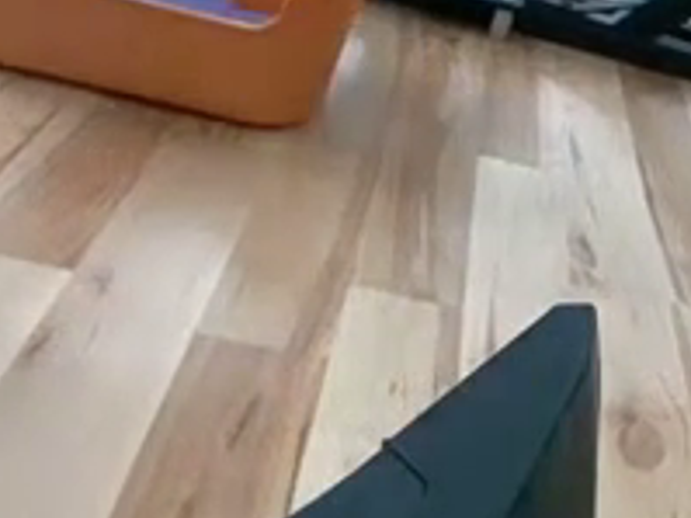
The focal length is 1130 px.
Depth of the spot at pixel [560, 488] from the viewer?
around 3.1 in
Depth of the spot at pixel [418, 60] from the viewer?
around 26.2 in
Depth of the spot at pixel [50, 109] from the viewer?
around 20.3 in
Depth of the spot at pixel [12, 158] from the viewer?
around 18.7 in
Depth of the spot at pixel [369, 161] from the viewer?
around 21.1 in
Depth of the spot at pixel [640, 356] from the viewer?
around 17.2 in
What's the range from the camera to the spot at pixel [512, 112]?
around 24.7 in
